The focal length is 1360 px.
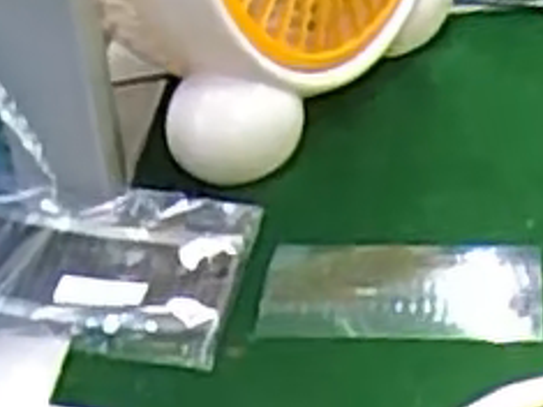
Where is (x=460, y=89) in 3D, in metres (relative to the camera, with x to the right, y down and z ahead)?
(0.091, -0.055, 0.656)

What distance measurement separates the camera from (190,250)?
0.548m

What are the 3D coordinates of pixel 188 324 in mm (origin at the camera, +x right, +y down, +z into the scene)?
(-32, 46, 517)

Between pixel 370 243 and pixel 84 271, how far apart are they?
0.118 meters

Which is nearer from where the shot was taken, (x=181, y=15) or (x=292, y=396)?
(x=292, y=396)

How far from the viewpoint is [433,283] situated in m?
0.540

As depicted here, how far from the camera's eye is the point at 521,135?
0.631 m

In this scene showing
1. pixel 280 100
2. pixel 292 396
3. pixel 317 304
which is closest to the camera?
pixel 292 396

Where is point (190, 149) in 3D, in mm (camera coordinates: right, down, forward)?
(-35, -23, 589)

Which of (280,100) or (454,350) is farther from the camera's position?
(280,100)

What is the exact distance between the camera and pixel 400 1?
26.11 inches

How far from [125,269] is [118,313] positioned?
0.102 feet

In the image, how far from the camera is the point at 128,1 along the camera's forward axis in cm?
56.7

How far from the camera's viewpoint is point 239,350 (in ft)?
1.689

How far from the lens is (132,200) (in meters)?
0.575

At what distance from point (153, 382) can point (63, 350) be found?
0.130 feet

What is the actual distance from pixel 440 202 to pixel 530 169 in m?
0.053

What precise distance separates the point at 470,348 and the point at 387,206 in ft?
0.313

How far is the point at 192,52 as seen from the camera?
578mm

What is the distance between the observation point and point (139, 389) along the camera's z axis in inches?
19.63

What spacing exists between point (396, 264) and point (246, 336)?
72 millimetres

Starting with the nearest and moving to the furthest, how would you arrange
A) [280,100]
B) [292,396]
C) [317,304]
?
1. [292,396]
2. [317,304]
3. [280,100]

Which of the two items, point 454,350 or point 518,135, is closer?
point 454,350
